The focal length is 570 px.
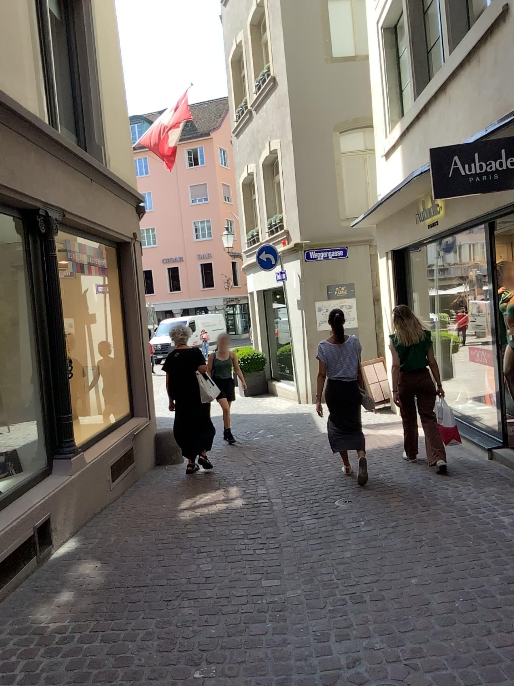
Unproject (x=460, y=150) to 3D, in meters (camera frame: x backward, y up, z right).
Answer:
(-4.12, 1.38, 1.47)

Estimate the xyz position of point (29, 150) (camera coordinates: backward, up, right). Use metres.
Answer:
(-4.07, 1.36, -1.63)

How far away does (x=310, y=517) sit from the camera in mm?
4441

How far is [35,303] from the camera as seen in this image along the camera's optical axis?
14.6ft

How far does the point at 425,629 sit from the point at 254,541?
1605 mm

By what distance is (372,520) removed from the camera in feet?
13.8

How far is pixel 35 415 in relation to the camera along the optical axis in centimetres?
453

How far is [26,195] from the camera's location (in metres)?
3.93

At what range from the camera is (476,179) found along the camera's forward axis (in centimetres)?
412

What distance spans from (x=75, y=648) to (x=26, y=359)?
2411 mm

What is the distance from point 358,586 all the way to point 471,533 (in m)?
1.01

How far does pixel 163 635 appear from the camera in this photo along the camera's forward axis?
2.79 meters

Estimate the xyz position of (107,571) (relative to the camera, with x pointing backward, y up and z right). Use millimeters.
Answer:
(-3617, -1459, -959)

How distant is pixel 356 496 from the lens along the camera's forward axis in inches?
191

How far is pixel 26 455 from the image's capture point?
4.46 m

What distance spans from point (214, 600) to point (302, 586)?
1.65ft
